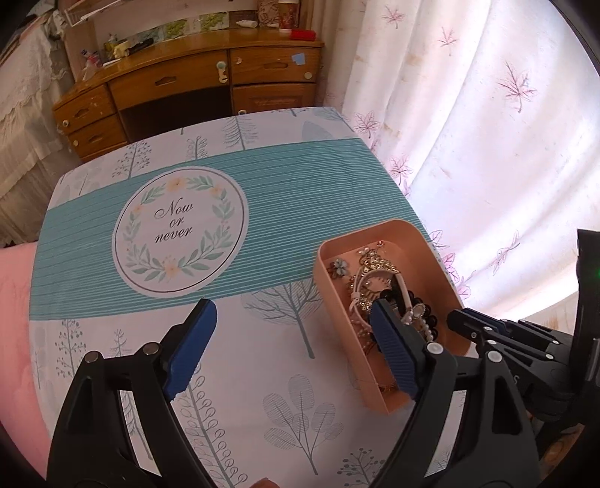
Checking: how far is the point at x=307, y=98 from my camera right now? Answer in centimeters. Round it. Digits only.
84
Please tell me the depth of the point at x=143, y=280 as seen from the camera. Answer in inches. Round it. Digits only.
9
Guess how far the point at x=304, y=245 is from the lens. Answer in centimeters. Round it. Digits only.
27
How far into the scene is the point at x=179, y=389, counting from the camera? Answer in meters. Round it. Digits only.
0.06
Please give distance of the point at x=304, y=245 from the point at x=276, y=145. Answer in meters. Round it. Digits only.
0.19
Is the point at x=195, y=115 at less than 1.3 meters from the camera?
yes
